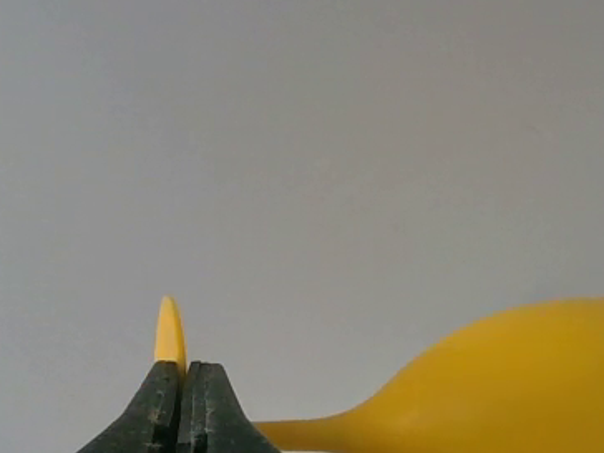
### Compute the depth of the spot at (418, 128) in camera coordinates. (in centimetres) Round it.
28 centimetres.

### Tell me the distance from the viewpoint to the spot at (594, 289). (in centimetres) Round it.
34 centimetres.

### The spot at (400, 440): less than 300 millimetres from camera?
Yep.

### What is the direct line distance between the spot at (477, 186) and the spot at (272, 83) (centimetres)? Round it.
10 centimetres.

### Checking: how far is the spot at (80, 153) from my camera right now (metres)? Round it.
0.32 metres.

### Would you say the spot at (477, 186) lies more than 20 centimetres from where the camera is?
Yep.

